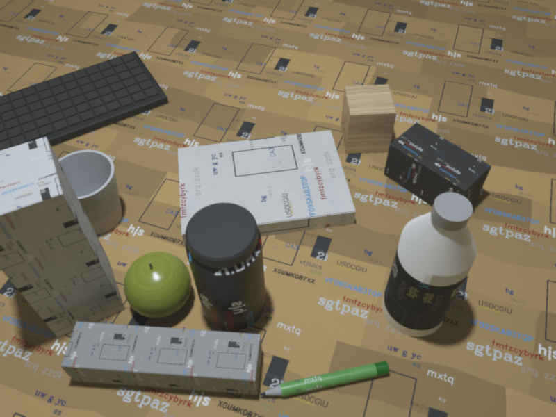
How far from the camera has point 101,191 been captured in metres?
0.559

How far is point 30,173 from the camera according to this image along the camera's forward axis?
417mm

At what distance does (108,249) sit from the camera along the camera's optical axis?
60.4 centimetres

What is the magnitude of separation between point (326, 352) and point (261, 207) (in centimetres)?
18.1

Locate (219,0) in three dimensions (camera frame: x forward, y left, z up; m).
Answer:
(0.933, 0.105, 0.373)

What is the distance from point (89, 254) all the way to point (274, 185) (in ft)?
0.788

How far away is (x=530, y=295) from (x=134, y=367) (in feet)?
1.359

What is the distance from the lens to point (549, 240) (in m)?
0.600

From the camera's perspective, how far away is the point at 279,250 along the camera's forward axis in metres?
0.599

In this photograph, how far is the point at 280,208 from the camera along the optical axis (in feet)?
1.987

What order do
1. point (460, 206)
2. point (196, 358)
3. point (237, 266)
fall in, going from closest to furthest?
point (460, 206) → point (237, 266) → point (196, 358)

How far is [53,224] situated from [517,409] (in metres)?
0.446

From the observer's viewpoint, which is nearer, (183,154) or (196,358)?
(196,358)

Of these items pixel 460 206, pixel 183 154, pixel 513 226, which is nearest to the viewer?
pixel 460 206

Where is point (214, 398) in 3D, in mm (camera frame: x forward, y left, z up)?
(496, 61, -181)

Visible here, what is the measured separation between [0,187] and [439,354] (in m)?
0.427

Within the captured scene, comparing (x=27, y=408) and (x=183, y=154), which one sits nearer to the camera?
(x=27, y=408)

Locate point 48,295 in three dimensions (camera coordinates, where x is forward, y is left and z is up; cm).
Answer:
(48.4, 21.3, -8.1)

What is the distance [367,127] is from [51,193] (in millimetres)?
393

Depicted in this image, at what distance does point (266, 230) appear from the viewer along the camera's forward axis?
60.3cm

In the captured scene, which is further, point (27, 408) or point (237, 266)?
point (27, 408)

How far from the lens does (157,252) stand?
1.752 ft

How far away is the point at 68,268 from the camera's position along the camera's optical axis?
0.469 m
